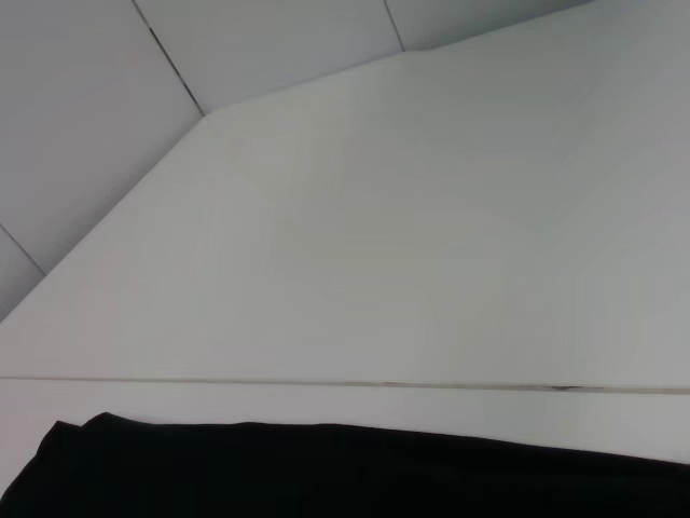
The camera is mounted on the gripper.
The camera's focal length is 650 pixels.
### Depth of the point at (57, 128) from the viewer, in centimetres? Round it.
89

### Depth of the shirt at (323, 475) from the viewer, in centimetres? Round it.
39

### Depth of the point at (509, 228) from the viewer, in centimetres? Round it.
50

### Depth of the point at (156, 420) from the viewer, in centimetres? Round it.
51

### Depth of the point at (329, 254) from the viewer, in centimetres? Round it.
59

### Depth of the point at (589, 253) from the viewer, in centimetres? Round it.
44

### the depth at the point at (475, 323), in centimetres? Round it.
43

